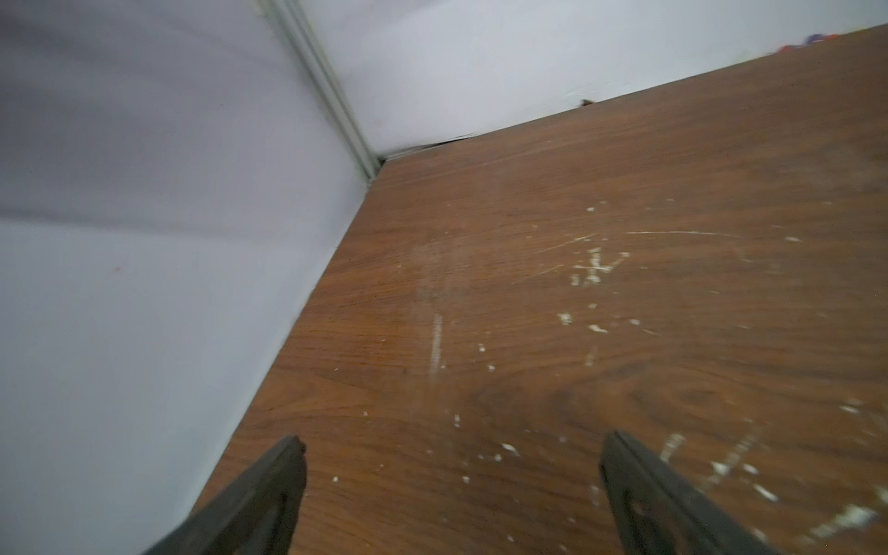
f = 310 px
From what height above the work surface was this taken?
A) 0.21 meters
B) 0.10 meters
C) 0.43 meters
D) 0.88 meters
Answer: A)
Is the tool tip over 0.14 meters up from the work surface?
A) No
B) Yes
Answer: A)
